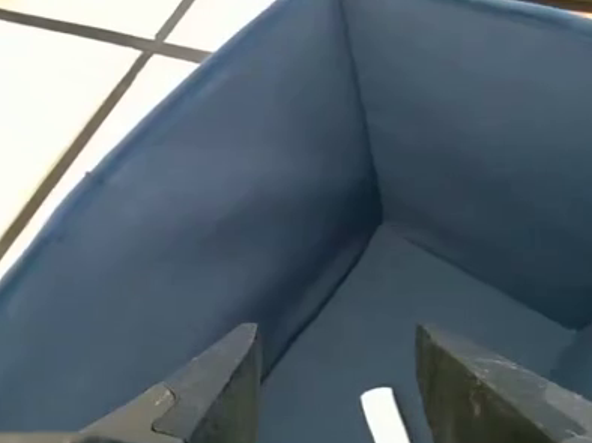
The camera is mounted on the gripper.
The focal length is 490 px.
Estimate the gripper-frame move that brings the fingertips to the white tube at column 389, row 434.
right 0.062 metres, down 0.209 metres, forward 0.221 metres
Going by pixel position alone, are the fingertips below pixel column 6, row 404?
no
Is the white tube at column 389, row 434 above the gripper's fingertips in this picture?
no
